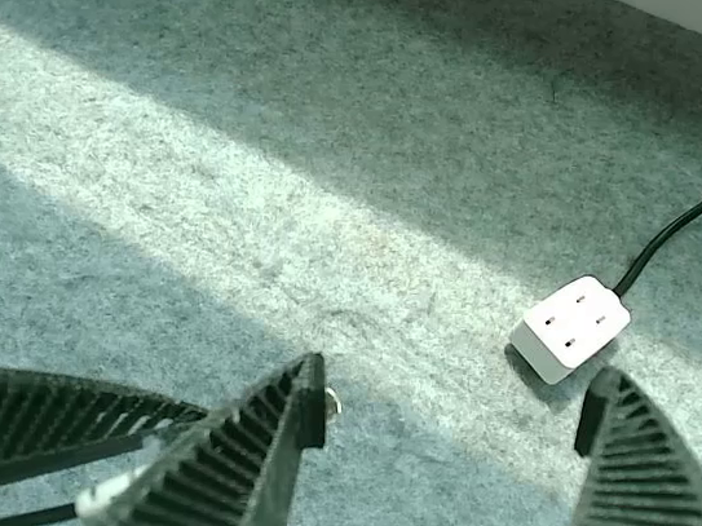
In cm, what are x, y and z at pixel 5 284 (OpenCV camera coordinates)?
(-13.5, 0.9, 23.4)

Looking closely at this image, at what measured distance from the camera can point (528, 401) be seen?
23.0 centimetres

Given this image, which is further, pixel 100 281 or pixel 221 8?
pixel 221 8

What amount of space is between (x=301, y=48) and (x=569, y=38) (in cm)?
14.0

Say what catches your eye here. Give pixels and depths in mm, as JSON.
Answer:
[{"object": "socket block", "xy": [569, 325], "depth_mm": 235}, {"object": "carpet", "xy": [195, 141], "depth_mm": 264}]

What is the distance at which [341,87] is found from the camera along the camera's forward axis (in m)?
0.280

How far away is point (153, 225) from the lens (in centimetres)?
24.7

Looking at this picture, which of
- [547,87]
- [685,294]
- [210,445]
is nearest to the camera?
[210,445]

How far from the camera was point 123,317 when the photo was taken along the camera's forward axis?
0.761 feet

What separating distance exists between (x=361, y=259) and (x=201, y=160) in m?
0.084

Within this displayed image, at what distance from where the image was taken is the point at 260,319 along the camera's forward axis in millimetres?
235

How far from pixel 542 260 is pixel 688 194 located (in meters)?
0.083

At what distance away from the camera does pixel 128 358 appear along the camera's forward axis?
8.91 inches

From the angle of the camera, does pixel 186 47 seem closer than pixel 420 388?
No

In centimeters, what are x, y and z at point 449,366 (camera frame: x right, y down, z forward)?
(3.9, 4.1, 23.3)

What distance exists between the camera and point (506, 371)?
0.234m

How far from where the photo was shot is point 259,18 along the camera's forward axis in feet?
0.959

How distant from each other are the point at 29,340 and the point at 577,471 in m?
0.214
